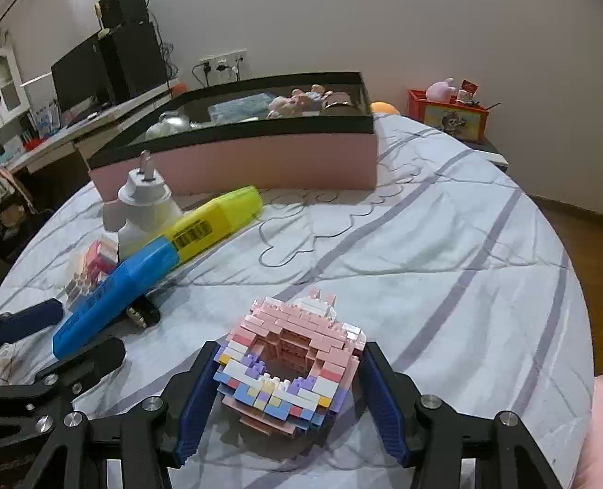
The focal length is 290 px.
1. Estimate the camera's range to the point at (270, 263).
16.3 centimeters
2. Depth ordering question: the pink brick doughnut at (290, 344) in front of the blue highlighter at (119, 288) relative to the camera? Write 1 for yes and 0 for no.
1
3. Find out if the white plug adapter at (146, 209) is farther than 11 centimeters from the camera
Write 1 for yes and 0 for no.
1
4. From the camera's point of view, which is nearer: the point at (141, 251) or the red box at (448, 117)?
the point at (141, 251)
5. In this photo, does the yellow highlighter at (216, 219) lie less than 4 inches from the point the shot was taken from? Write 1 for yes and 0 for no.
0
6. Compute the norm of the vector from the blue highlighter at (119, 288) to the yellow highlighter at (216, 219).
7.6 centimeters
